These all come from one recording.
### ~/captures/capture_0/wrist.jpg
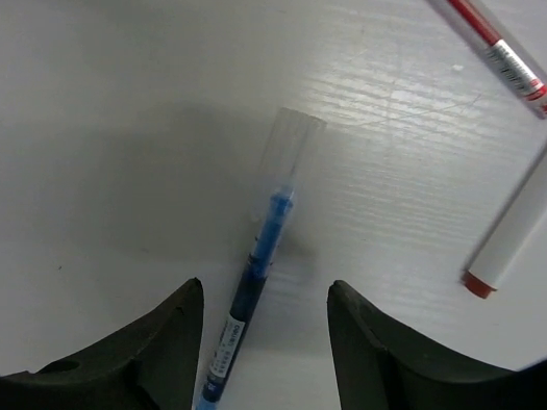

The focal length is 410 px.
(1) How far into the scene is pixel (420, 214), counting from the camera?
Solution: 15.7 centimeters or so.
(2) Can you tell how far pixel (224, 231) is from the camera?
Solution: The camera is 15.9 centimeters from pixel (224, 231).
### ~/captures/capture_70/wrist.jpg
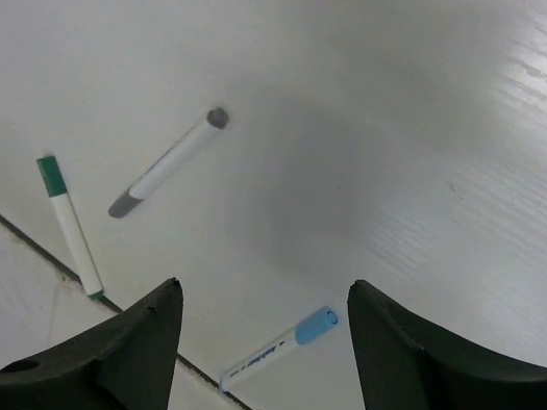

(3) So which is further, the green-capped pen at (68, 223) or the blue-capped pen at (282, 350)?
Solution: The green-capped pen, it's more distant.
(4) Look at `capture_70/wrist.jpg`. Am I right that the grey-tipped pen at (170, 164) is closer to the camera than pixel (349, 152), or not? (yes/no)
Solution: no
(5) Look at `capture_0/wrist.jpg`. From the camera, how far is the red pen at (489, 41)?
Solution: The camera is 13.6 centimeters from the red pen at (489, 41).
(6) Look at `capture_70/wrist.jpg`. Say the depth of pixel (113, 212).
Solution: 29.9 centimeters from the camera.
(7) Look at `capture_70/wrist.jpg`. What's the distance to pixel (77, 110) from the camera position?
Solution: Estimated at 29.0 centimeters.
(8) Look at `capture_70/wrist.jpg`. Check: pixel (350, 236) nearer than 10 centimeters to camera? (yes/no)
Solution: no
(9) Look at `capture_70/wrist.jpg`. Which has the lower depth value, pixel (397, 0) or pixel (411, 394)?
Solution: Pixel (411, 394) is closer to the camera.
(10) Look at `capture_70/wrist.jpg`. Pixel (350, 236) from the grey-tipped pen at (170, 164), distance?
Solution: That's roughly 12.2 centimeters.
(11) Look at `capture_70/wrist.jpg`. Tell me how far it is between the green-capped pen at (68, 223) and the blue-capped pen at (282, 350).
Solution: Looks like 19.7 centimeters.
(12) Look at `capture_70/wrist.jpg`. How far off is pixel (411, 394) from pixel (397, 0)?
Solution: About 17.3 centimeters, straight-line.
